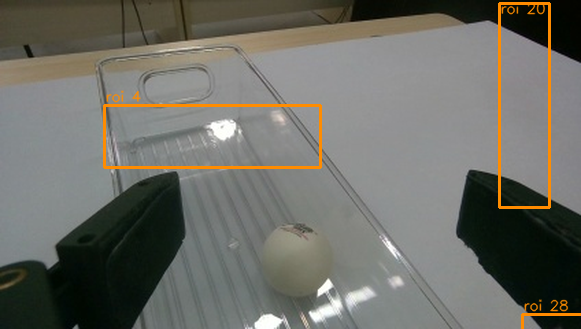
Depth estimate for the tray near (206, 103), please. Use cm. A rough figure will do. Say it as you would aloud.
twenty-six centimetres

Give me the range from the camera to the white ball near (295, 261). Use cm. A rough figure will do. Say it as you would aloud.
fifteen centimetres

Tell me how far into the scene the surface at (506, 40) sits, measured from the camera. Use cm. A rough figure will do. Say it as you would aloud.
fifty-one centimetres

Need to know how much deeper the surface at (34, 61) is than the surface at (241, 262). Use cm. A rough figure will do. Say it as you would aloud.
fifteen centimetres

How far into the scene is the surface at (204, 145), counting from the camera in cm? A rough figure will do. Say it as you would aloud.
twenty-five centimetres

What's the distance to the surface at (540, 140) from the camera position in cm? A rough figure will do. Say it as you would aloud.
thirty-two centimetres

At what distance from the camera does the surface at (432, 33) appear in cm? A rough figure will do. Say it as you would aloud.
forty-nine centimetres

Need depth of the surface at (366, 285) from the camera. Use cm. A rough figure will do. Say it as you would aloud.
nineteen centimetres

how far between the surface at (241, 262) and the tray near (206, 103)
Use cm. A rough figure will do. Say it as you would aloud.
fourteen centimetres

